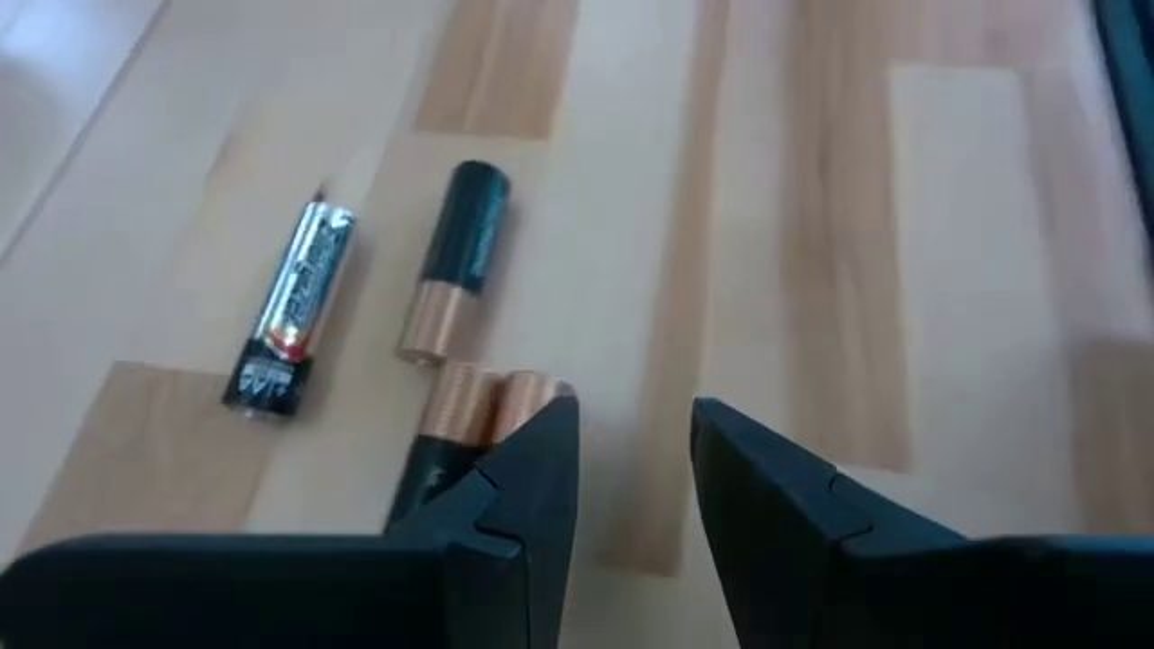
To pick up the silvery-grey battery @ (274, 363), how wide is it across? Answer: around 1.2 cm
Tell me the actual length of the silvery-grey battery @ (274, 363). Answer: around 4.9 cm
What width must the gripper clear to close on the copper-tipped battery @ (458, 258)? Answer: around 1.4 cm
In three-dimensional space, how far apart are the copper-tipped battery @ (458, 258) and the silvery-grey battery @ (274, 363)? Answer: around 4.4 cm
